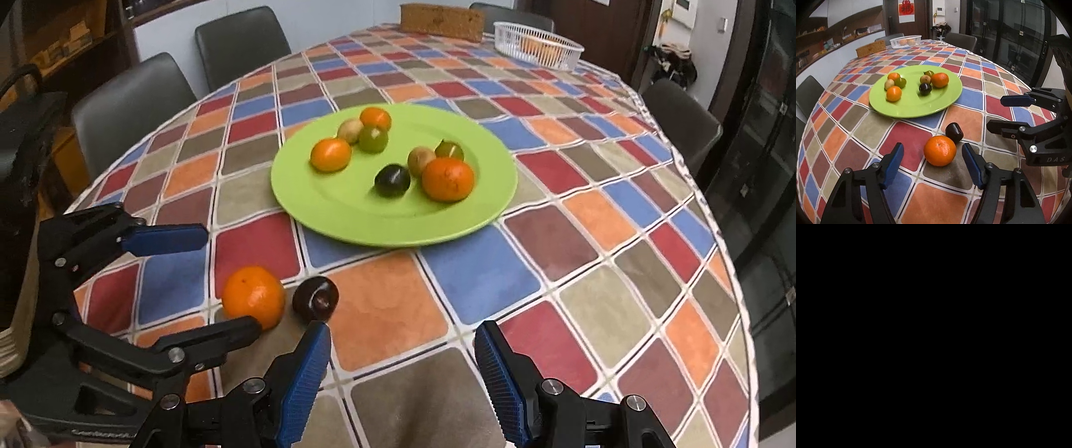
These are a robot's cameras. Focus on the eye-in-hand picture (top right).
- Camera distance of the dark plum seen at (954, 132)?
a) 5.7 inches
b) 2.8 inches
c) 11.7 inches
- a) 5.7 inches
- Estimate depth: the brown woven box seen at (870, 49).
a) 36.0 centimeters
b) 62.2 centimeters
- b) 62.2 centimeters
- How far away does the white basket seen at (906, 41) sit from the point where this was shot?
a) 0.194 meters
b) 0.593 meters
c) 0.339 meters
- b) 0.593 meters
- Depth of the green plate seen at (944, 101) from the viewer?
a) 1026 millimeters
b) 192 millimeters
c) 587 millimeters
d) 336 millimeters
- b) 192 millimeters
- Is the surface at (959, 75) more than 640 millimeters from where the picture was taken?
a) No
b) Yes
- a) No
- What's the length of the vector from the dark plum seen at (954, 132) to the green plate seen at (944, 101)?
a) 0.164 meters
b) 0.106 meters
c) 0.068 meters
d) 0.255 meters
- c) 0.068 meters
